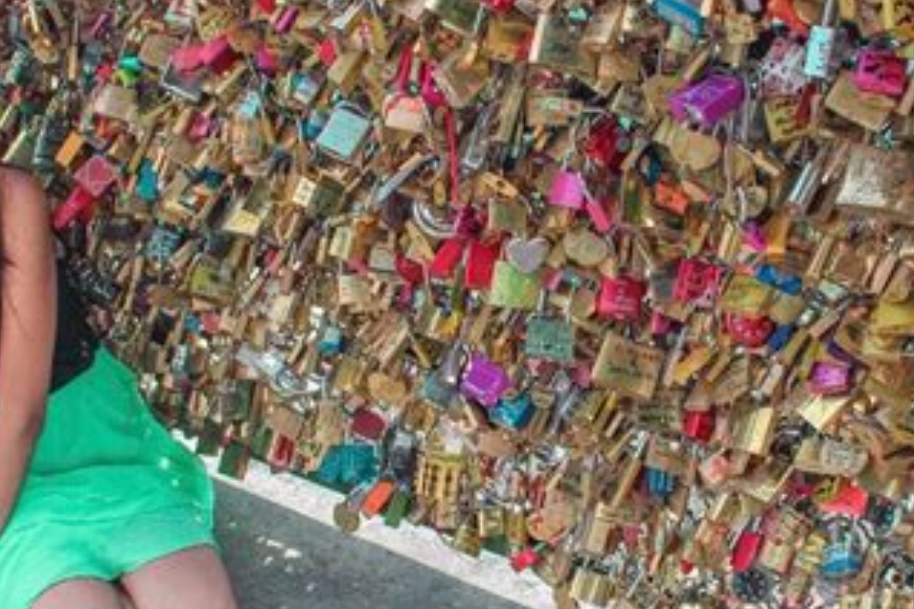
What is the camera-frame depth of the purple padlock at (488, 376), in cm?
273.2
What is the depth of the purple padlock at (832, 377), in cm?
226.7
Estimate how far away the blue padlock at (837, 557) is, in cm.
241.2
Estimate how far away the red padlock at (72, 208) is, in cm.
337.6
